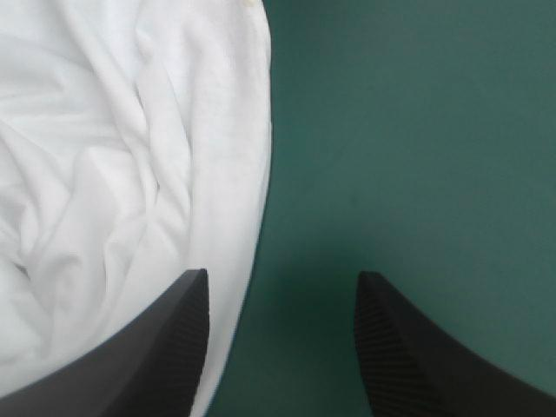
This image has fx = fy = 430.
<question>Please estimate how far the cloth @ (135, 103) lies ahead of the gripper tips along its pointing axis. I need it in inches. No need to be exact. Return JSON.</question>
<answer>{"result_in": 5}</answer>
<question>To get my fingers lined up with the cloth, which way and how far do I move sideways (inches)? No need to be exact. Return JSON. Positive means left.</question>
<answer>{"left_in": 3}</answer>
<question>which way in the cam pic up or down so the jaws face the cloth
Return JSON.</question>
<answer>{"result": "up"}</answer>
